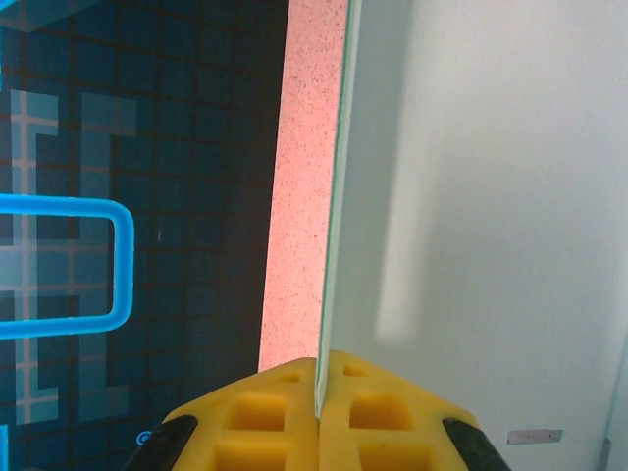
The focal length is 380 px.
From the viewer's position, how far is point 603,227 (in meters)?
0.171

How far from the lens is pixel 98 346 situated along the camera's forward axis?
0.381 m

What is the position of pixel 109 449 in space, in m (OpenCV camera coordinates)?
(-0.218, 0.230, 0.404)

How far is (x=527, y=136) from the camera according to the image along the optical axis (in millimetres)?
163

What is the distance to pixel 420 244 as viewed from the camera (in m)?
0.158

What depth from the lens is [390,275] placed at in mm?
156

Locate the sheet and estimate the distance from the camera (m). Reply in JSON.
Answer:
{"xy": [321, 388], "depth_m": 0.070}

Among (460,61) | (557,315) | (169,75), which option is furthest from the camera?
(169,75)

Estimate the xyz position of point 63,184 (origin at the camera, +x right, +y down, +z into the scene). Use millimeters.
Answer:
(-228, -46, 344)

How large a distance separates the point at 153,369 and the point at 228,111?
285 mm

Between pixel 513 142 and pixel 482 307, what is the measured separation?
73mm

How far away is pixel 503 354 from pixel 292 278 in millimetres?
225

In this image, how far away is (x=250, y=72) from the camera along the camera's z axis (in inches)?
15.57

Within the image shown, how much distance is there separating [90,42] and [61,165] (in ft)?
0.366

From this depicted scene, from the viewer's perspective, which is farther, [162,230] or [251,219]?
[251,219]

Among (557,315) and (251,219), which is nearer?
(557,315)

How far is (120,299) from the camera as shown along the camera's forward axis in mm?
382

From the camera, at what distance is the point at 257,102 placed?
404 millimetres
